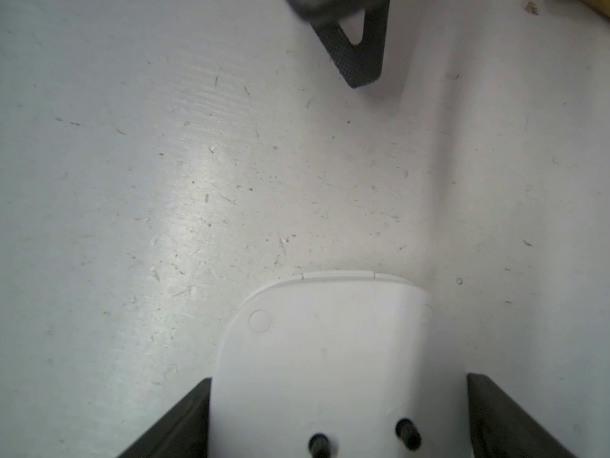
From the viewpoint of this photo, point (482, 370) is 12.1 cm away.
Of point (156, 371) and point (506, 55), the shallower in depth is point (156, 371).
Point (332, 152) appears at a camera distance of 13.4 cm.
